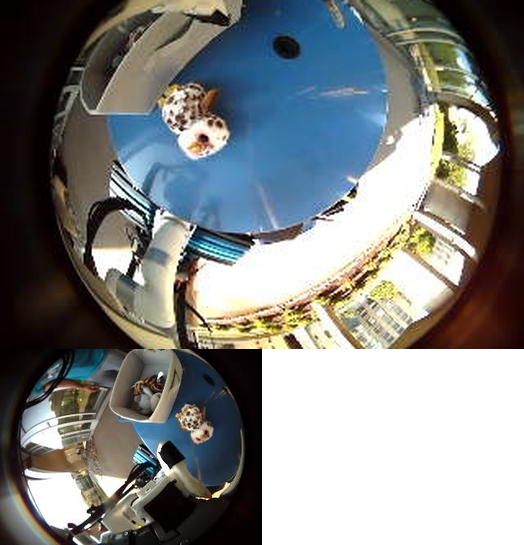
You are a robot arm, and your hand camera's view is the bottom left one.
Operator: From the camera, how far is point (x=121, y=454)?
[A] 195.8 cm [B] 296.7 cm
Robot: [A]
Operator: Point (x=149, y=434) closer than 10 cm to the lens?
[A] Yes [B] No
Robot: [B]
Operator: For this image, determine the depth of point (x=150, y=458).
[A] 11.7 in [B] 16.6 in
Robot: [B]
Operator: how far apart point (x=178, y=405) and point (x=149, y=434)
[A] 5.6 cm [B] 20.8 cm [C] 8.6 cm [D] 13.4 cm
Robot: [B]
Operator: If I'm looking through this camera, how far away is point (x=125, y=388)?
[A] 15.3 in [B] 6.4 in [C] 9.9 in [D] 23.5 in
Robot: [C]
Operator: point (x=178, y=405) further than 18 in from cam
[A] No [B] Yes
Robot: [A]
